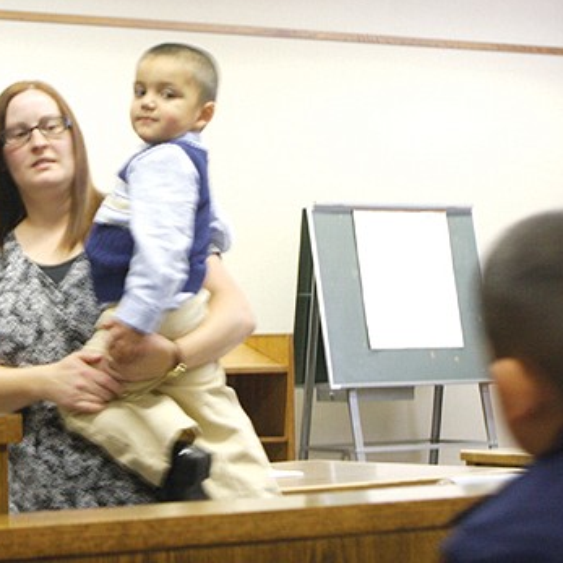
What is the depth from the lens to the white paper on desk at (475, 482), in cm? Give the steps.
Edge pixels: (443, 479), (513, 479)
Real size parallel to the image plane ≈ 12.3 cm
Size in pixels = 513 - 443 = 70 px
Focal length ≈ 1700 px
Distance from the camera = focal length * real size / size in pixels = 1700 * 12.3 / 70 = 298.7 cm
